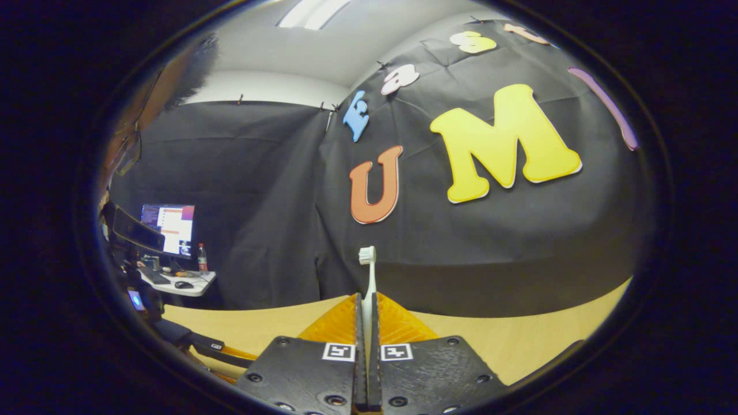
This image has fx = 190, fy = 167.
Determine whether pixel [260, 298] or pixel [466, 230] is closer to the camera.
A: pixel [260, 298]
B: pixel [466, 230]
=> B
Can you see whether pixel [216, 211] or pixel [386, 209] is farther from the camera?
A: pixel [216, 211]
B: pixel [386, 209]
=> A
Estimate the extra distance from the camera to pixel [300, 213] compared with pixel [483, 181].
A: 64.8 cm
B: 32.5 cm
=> A
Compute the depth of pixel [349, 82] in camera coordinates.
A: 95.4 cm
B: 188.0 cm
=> B
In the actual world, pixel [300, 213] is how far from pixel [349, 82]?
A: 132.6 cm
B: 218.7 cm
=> B
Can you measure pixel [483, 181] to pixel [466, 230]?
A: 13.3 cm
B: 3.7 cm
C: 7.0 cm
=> A
